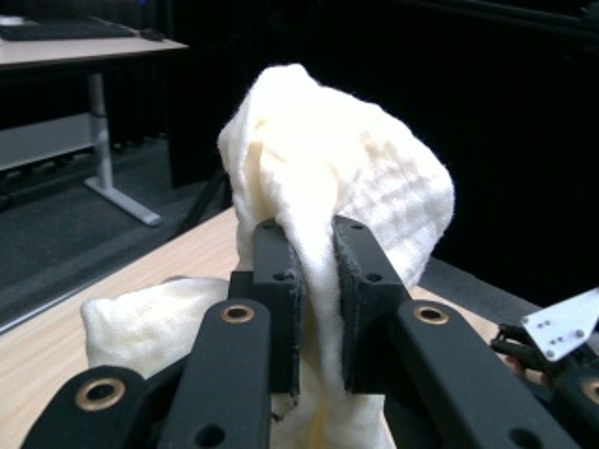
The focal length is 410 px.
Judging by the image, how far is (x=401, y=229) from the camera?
0.124 metres

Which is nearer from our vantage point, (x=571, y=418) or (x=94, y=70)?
(x=571, y=418)

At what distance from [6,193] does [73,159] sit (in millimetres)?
404

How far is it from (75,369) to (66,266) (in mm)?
1210

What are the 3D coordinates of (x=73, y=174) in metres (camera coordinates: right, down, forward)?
(-1.147, -0.252, 1.989)

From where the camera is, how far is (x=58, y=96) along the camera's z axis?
165.0 cm

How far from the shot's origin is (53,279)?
1.392m

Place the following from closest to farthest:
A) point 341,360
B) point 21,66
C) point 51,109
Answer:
point 341,360
point 21,66
point 51,109

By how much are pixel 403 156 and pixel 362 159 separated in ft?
0.041

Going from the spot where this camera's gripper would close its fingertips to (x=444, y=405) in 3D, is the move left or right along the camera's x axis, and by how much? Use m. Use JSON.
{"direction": "right", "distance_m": 0.017}

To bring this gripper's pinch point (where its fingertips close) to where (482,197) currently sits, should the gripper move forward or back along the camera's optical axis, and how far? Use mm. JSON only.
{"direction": "forward", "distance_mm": 977}

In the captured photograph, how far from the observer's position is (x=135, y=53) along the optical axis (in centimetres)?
126.4

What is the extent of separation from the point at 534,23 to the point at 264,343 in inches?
42.30

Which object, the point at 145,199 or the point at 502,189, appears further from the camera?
the point at 145,199

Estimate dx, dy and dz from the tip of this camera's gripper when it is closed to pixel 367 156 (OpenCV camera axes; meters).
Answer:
(0.018, -0.028, 0.011)

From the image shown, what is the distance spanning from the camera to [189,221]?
1662 millimetres

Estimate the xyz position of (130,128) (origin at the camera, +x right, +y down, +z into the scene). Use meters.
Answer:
(-0.981, -0.558, 2.289)

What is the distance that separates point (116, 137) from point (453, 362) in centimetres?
248.6

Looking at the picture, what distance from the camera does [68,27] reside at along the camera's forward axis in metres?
1.299

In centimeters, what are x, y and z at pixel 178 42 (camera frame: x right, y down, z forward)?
(-47.0, -71.0, 154.8)

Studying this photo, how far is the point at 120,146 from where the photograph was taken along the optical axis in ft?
7.525

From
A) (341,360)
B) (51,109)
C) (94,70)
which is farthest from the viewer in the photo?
(51,109)

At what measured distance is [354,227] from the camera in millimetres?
100

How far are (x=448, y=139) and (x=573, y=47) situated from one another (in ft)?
1.041

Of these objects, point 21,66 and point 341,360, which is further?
point 21,66

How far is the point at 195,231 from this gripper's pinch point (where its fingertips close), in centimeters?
57.9

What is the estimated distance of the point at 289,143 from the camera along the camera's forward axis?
114 mm
